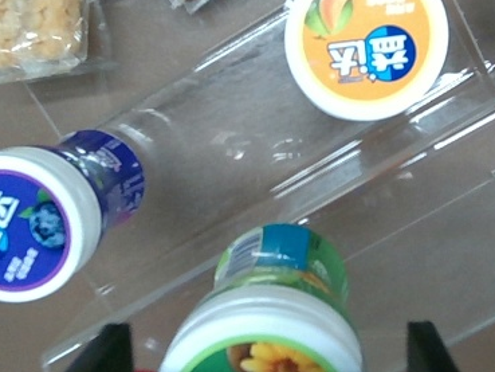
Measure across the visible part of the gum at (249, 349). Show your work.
Real size: about 4.8 cm
Opposite edges: (168, 349), (361, 349)
Apparent size = 361 - 168 = 193 px
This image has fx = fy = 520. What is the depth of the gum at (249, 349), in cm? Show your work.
Depth = focal length * real size / apparent size = 520 * 4.8 / 193 = 12.9 cm
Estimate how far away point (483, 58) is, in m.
0.338
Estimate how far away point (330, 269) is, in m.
0.180
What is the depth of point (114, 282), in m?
0.367
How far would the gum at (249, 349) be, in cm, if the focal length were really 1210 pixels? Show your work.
Depth = focal length * real size / apparent size = 1210 * 4.8 / 193 = 30.1 cm
